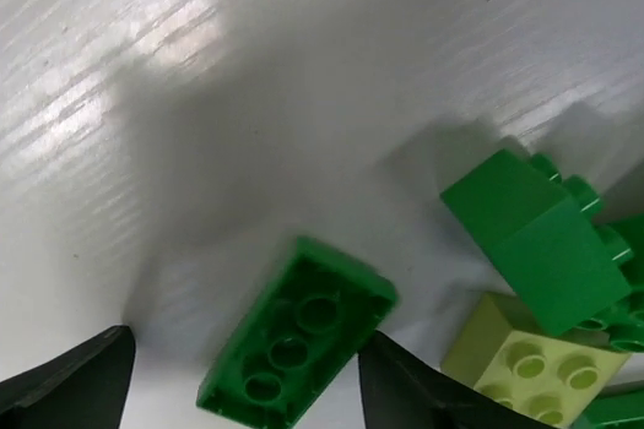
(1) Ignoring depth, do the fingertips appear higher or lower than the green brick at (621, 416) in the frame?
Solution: higher
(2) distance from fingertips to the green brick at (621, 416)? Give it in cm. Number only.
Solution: 12.5
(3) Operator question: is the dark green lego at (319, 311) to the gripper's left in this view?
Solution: no
